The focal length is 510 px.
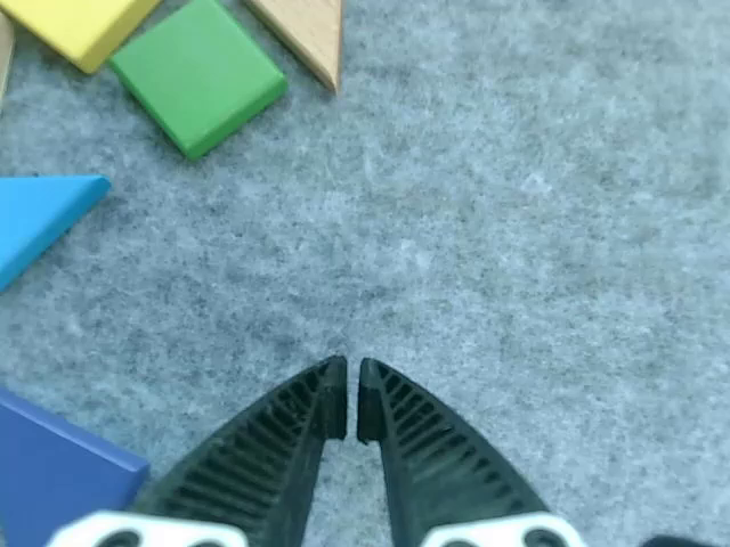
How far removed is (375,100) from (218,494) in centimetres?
11.3

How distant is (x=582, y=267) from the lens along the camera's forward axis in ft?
0.481

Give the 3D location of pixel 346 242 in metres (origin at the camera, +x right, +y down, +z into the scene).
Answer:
(-0.009, -0.009, 0.144)

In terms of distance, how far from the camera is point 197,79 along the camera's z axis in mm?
140

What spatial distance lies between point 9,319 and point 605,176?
0.169m

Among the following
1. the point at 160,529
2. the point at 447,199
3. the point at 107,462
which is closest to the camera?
the point at 160,529

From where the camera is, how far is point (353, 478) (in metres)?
0.134

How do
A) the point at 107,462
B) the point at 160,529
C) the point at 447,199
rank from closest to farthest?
the point at 160,529, the point at 107,462, the point at 447,199

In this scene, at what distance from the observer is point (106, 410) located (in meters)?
0.134

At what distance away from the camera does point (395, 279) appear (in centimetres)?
14.3

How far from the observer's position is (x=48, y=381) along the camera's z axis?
0.134 m

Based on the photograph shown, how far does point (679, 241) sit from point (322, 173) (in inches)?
4.10

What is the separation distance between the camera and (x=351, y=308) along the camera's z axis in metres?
0.141

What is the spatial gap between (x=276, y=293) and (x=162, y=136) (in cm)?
5.6

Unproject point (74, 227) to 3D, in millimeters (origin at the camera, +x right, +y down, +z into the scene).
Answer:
(-83, -13, 141)

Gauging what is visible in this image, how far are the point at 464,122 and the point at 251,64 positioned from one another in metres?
0.062

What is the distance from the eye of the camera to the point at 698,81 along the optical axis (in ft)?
0.517

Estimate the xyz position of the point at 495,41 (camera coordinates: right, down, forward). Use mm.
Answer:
(36, -70, 156)

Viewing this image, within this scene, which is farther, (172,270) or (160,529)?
(172,270)

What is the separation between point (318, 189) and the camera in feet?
0.479

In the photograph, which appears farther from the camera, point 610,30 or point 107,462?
point 610,30
